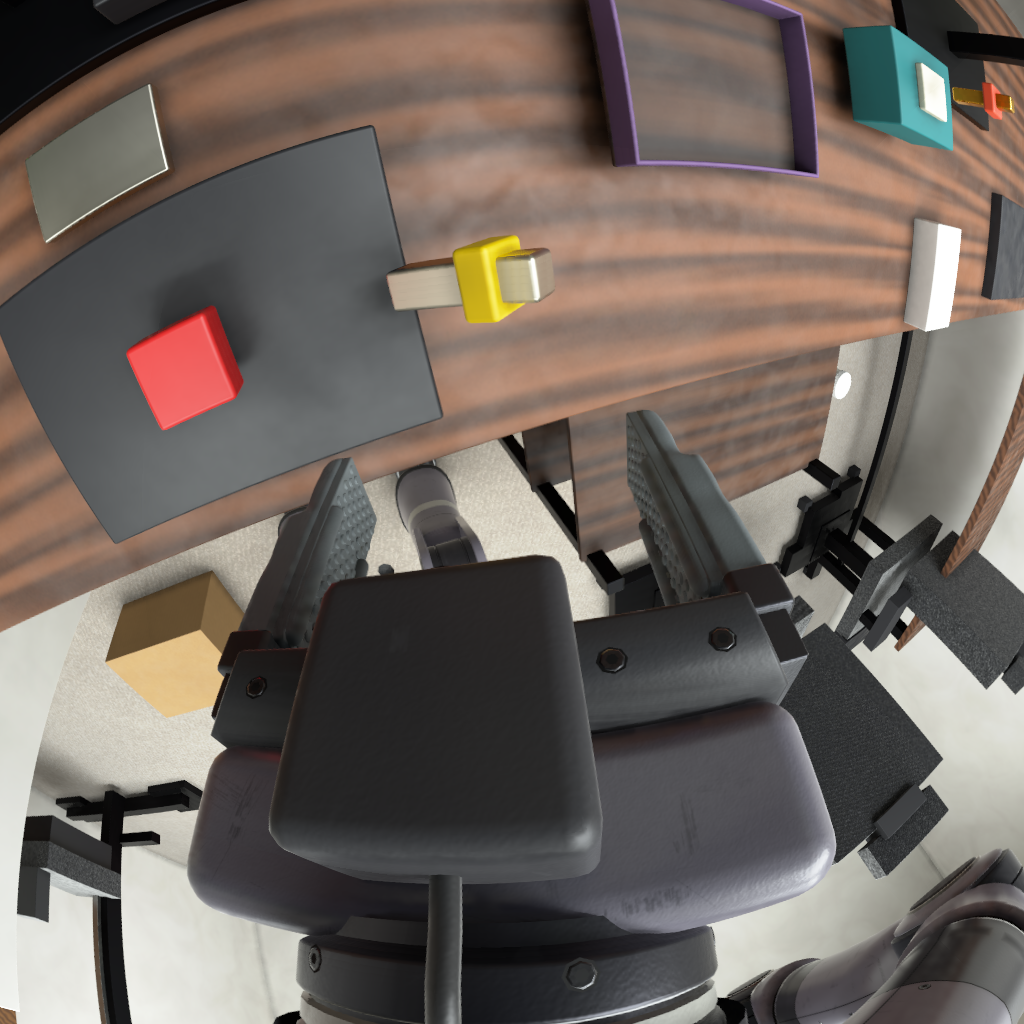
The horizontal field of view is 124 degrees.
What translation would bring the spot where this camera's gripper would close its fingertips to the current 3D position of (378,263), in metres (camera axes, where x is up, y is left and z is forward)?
(0.080, 0.044, 0.000)

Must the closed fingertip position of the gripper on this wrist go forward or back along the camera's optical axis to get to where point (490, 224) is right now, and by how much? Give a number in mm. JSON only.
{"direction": "forward", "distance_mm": 74}

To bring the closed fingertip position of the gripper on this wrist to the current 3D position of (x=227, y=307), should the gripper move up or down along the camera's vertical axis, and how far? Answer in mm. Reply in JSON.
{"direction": "up", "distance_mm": 63}

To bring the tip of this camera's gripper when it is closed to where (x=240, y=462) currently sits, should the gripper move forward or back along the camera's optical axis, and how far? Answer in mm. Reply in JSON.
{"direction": "forward", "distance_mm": 24}

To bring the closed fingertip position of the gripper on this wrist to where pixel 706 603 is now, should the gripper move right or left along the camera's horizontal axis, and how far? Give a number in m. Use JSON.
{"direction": "right", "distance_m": 0.039}

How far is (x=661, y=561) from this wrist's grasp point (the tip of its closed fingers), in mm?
65

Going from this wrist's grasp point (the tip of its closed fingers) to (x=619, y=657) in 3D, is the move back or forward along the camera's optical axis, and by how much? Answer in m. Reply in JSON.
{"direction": "back", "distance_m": 0.090}

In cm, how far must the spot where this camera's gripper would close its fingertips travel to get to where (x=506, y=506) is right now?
114.5

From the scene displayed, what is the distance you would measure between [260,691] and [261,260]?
5.96 inches

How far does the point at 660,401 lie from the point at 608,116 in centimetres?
36.0

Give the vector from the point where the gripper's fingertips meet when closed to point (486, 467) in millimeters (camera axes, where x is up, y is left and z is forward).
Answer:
(100, 59, 1051)

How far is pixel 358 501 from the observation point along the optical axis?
152 mm

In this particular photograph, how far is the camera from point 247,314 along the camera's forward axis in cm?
15.0

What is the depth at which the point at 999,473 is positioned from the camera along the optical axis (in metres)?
0.971

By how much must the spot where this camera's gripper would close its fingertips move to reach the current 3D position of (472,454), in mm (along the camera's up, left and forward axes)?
(129, 92, 1016)

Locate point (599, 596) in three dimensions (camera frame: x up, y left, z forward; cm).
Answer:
(-30.8, -31.9, 168.0)

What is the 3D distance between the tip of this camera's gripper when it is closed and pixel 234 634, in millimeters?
96

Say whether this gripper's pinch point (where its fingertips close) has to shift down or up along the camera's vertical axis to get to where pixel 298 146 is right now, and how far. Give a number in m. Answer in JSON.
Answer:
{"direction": "up", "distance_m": 0.116}

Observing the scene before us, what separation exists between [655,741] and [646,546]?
0.268 ft

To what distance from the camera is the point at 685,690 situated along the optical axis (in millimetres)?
61
